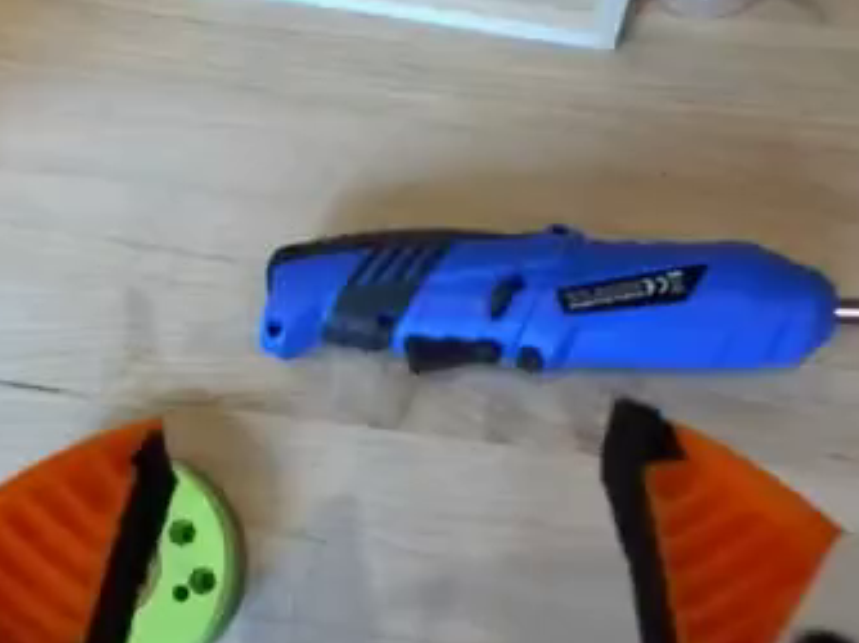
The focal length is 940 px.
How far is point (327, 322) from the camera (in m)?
0.343
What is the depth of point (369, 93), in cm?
39.5
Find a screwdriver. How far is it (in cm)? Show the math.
Position in the image: (554, 304)
Endpoints: (265, 301), (839, 296)
Apparent span = √((839 − 265)² + (301 − 296)²) = 574 px
Physical span ≈ 20.0 cm
Depth = focal length × physical span / apparent span = 940 × 20.0 / 574 = 32.8 cm
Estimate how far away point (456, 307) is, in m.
0.333
